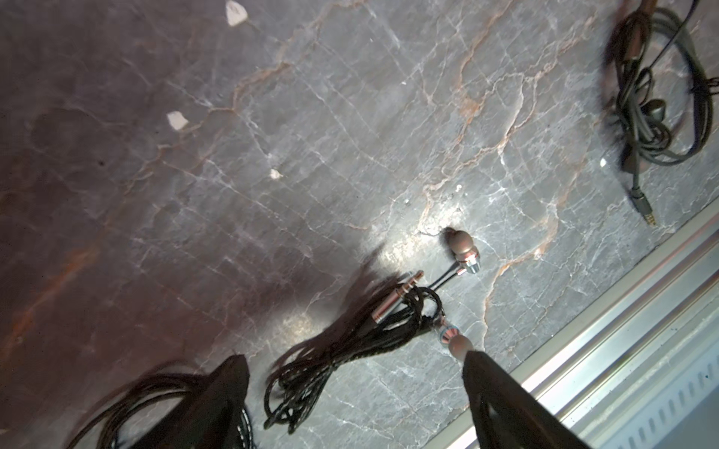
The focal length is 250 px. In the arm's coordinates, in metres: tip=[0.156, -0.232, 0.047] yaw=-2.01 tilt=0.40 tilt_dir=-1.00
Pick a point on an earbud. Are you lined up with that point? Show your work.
Earbud: pixel (458, 345)
Going straight down, the gripper lands at: (340, 314)
Error right in the image ≈ 0.060 m
Error up in the image ≈ -0.015 m
Image right, in the arm's axes = (cos(yaw), sin(yaw)) = (cos(-2.01), sin(-2.01)) = (-0.425, -0.905)
Image up, in the arm's axes = (-sin(yaw), cos(yaw)) = (0.905, -0.425)
Move = error right × image right + error up × image up = 0.060 × (-0.425, -0.905) + (-0.015) × (0.905, -0.425) = (-0.039, -0.048) m
New position = tip + move = (0.156, -0.232) + (-0.039, -0.048) = (0.117, -0.280) m
Length of the move = √((-0.039)² + (-0.048)²) = 0.062 m
Lined up (within 0.02 m)? 0.062 ≥ 0.02, so no
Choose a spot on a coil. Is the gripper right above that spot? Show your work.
Coil: pixel (136, 403)
Going straight down, the gripper lands at: (340, 314)
Error right in the image ≈ -0.095 m
Error up in the image ≈ -0.029 m
Image right, in the arm's axes = (cos(yaw), sin(yaw)) = (cos(-2.01), sin(-2.01)) = (-0.425, -0.905)
Image up, in the arm's axes = (-sin(yaw), cos(yaw)) = (0.905, -0.425)
Move = error right × image right + error up × image up = -0.095 × (-0.425, -0.905) + (-0.029) × (0.905, -0.425) = (0.014, 0.098) m
New position = tip + move = (0.156, -0.232) + (0.014, 0.098) = (0.170, -0.134) m
Length of the move = √(0.014² + 0.098²) = 0.099 m
Lined up (within 0.02 m)? 0.099 ≥ 0.02, so no
